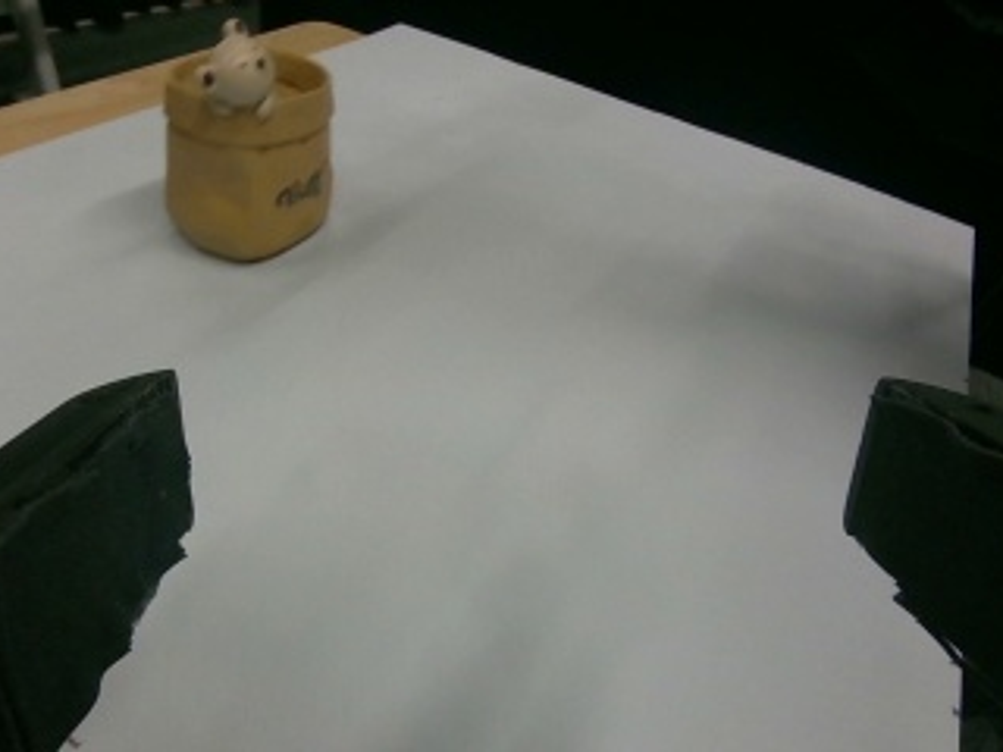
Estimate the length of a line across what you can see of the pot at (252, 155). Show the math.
Actual size ≈ 7.4 cm
Edges: (167, 141), (330, 141)
Apparent size = 330 - 167 = 163 px
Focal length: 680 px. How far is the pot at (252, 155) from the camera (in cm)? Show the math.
Depth = focal length · actual size / apparent size = 680 · 7.4 / 163 = 30.9 cm
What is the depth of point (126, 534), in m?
0.075
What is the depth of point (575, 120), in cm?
51.9
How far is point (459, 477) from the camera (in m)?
0.258
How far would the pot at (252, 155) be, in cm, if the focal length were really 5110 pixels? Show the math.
Depth = focal length · actual size / apparent size = 5110 · 7.4 / 163 = 232.0 cm
